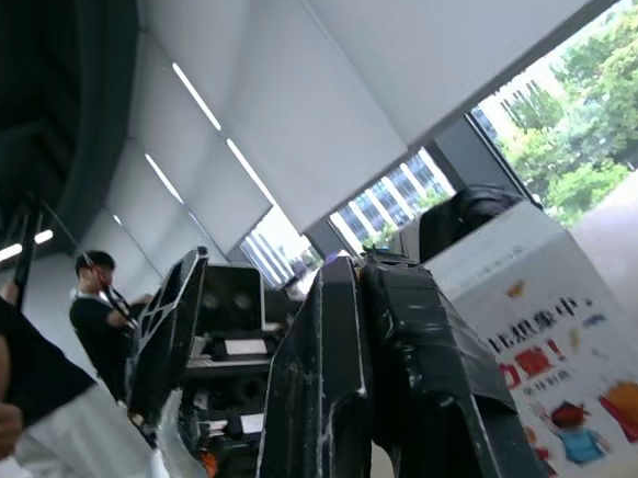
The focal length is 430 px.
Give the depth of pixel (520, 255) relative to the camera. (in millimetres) 288 mm
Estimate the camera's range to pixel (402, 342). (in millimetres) 64 mm
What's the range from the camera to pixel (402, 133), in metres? 1.592 m
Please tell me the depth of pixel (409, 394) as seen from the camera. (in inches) 2.3 in
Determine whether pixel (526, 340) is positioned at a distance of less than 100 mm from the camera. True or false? False
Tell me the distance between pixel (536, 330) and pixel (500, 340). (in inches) 0.9 in
